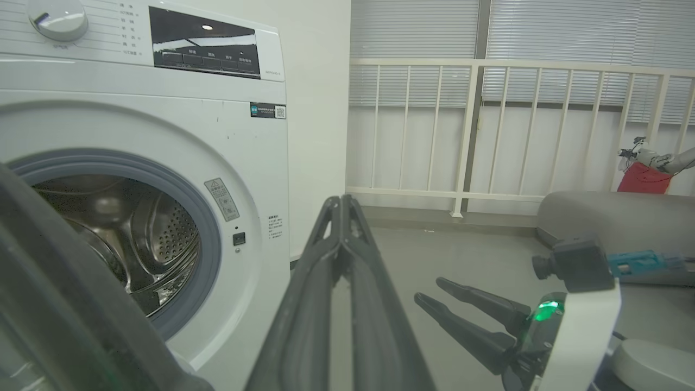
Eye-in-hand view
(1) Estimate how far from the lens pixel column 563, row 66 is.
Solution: 1.49 m
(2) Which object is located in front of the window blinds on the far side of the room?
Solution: A white metal railing stands in front of the window blinds.
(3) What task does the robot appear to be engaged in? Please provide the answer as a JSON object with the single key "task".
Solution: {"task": "operating or attending to a household appliance, possibly handling laundry"}
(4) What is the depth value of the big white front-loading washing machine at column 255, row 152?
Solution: 0.46 m
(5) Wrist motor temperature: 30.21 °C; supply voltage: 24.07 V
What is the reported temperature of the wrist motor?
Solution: The reported wrist motor temperature is 30.21 °C.
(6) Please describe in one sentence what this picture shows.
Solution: The picture shows a white front-loading washing machine with its drum visible on the left, dark gripper fingers in the foreground, another robotic gripper with a green light on the right, and a pale railing in front of blinds in the background.
